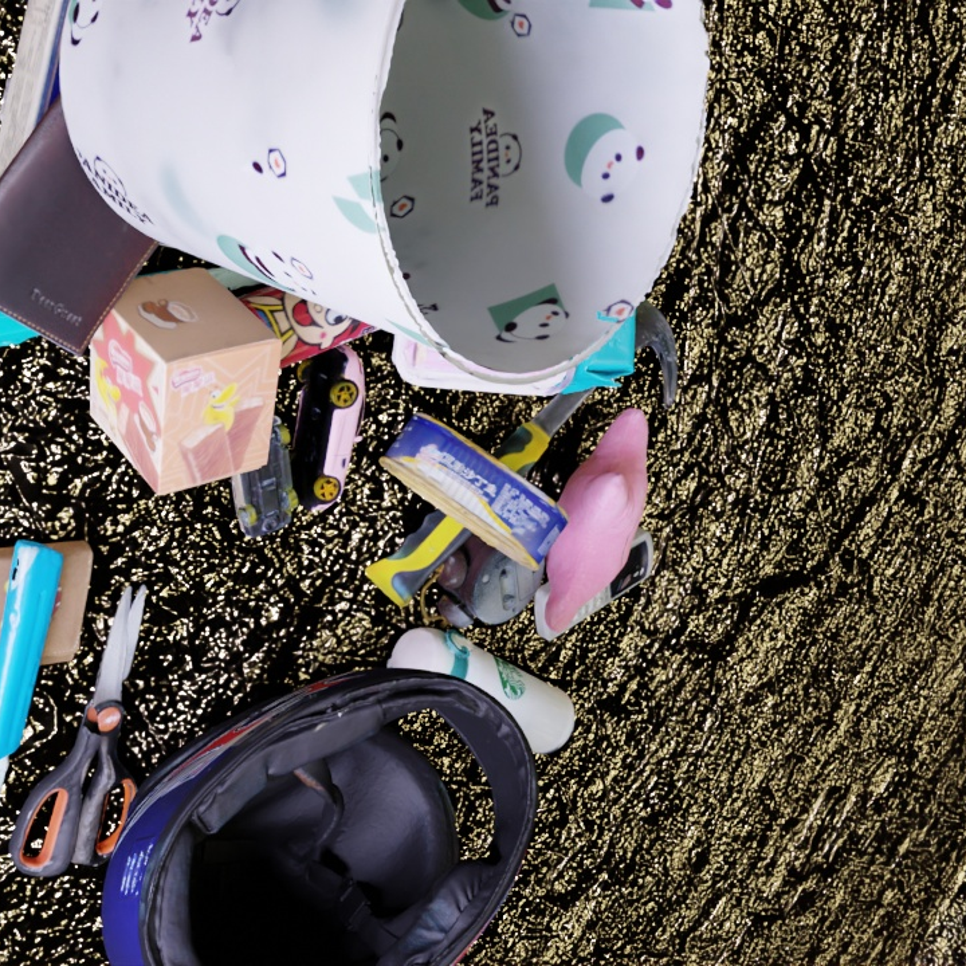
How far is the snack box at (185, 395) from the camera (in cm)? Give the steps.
Edge pixels: (184, 269), (184, 490)
Physical span parallel to the image plane ≈ 13.4 cm
Apparent span = 490 - 269 = 221 px
Focal length ≈ 1230 px
Distance = focal length × physical span / apparent span = 1230 × 13.4 / 221 = 74.6 cm
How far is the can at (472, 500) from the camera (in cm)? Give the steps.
Edge pixels: (398, 435), (554, 543)
Physical span parallel to the image plane ≈ 14.6 cm
Apparent span = √((554 - 398)² + (543 - 435)²) = 190 px
Distance = focal length × physical span / apparent span = 1230 × 14.6 / 190 = 94.5 cm
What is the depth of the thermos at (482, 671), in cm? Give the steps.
Edge pixels: (401, 635), (571, 735)
Physical span parallel to the image plane ≈ 17.7 cm
Apparent span = √((571 - 401)² + (735 - 635)²) = 197 px
Distance = focal length × physical span / apparent span = 1230 × 17.7 / 197 = 110.5 cm
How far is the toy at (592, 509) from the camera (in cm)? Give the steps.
Edge pixels: (637, 409), (551, 637)
Physical span parallel to the image plane ≈ 21.5 cm
Apparent span = √((637 - 551)² + (637 - 409)²) = 244 px
Distance = focal length × physical span / apparent span = 1230 × 21.5 / 244 = 108.4 cm
